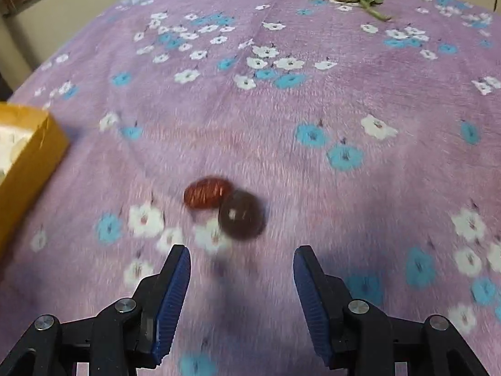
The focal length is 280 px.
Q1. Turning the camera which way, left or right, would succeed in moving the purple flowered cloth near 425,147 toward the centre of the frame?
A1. right

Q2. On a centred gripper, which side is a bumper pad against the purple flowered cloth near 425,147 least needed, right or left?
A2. left

